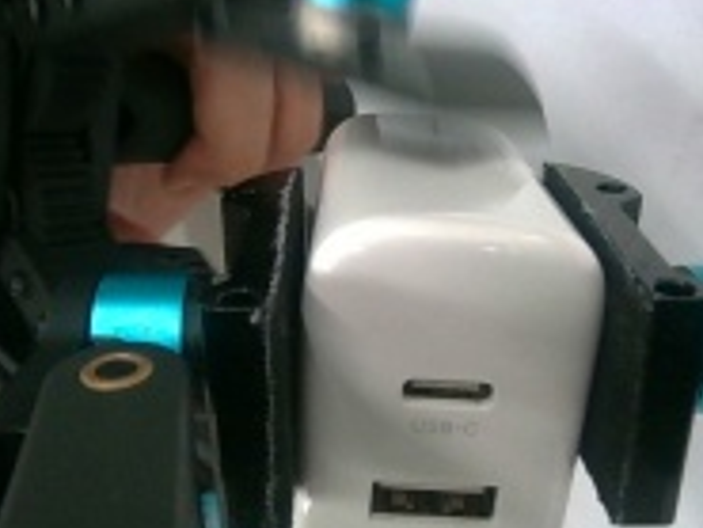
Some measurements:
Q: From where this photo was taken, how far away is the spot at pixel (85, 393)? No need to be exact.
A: 72 mm
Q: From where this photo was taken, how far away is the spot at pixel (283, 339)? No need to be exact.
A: 90 mm
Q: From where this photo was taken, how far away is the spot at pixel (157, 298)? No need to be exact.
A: 90 mm
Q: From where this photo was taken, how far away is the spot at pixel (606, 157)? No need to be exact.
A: 244 mm
